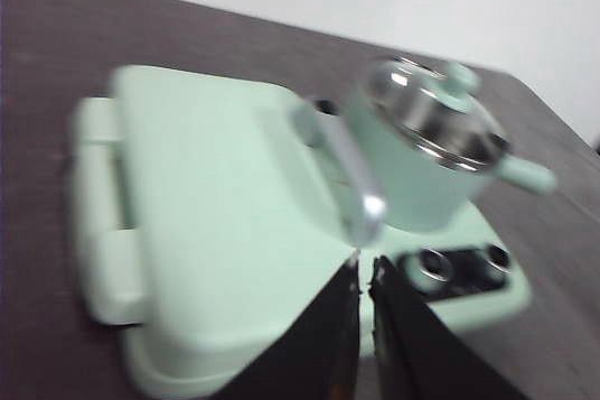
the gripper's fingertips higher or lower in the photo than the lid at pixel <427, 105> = lower
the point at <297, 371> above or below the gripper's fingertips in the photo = below
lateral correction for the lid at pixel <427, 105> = right
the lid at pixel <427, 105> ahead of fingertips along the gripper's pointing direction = 0.330 metres
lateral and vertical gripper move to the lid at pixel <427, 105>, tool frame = 0.052 metres to the right; 0.048 metres down
